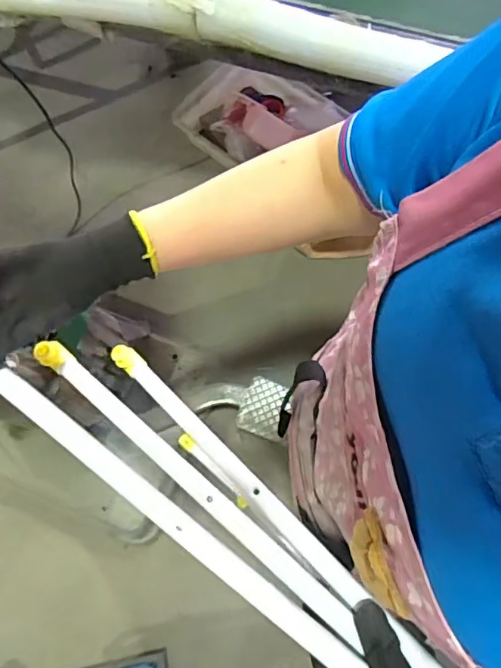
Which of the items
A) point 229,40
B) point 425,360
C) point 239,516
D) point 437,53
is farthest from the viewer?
point 229,40

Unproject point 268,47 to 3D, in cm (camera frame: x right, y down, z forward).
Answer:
(2.8, -44.1, 75.4)

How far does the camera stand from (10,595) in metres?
1.484

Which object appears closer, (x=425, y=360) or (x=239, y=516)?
(x=425, y=360)

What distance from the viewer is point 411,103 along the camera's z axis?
299mm

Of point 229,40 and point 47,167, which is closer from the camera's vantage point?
point 229,40

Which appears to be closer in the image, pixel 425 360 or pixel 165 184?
pixel 425 360

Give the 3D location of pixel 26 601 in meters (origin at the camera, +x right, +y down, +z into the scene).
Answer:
(-0.557, 0.654, 1.481)

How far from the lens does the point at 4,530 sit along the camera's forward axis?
1544 millimetres

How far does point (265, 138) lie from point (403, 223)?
149.3cm

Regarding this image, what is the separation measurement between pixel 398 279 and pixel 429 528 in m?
0.108

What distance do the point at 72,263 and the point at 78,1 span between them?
2.128 ft

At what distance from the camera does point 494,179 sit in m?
0.213

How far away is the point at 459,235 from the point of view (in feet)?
0.735

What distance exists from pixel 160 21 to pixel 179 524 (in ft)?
2.443

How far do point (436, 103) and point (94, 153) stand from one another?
5.818 ft

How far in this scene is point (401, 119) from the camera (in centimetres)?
30.5

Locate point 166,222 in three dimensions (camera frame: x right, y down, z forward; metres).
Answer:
(-0.062, -0.085, 0.389)

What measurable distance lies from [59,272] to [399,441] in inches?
10.20

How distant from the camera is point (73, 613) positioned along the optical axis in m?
1.450

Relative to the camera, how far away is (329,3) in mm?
764

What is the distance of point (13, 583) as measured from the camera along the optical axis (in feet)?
4.908

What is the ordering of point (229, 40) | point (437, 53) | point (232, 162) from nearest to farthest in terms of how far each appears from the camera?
point (437, 53)
point (229, 40)
point (232, 162)
